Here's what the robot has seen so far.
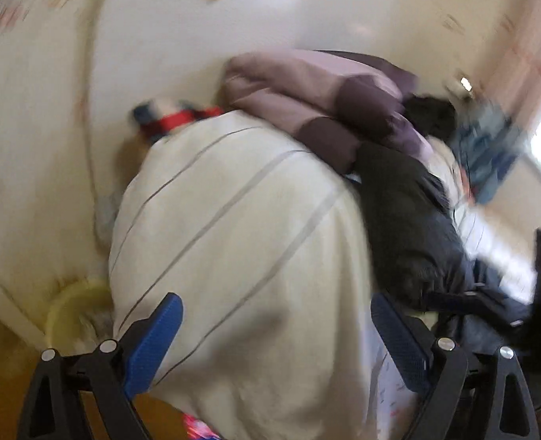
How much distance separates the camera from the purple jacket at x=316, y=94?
About 9.9 inches.
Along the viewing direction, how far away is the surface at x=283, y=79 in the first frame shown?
Maybe 10.8 inches.
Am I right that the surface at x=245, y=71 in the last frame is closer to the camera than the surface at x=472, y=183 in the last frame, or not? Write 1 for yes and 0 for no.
1
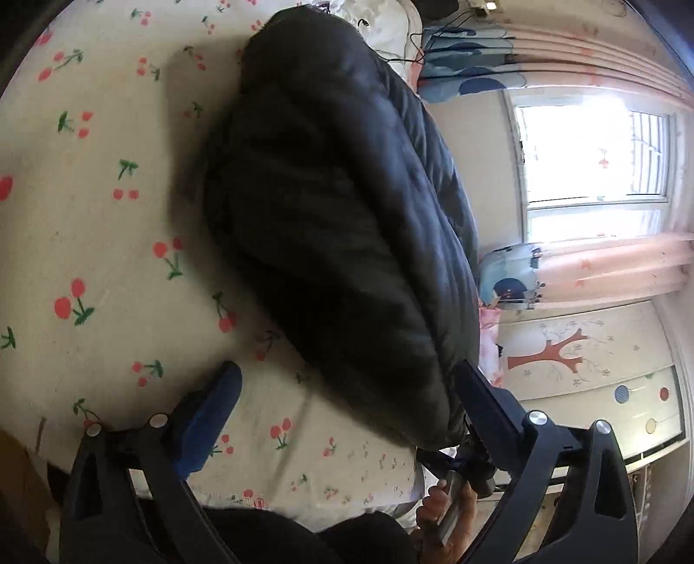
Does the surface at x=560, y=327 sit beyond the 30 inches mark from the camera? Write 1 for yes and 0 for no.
1
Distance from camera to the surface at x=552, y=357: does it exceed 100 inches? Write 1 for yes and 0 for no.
0
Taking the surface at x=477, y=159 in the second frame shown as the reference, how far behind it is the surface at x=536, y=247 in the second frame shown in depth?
Just about 8.3 inches.
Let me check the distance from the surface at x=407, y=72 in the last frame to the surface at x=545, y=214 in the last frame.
Approximately 47.3 inches.
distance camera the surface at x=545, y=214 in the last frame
I'd say 48.9 inches.
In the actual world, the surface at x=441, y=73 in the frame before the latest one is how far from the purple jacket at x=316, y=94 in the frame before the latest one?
Estimated: 43.6 inches.
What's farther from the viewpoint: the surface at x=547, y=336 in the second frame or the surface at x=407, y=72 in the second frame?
The surface at x=547, y=336 in the second frame, I'd say.
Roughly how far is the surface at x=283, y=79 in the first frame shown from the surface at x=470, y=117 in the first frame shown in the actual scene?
Somewhere around 39.9 inches.
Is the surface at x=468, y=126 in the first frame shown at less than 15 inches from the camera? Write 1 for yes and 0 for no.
0
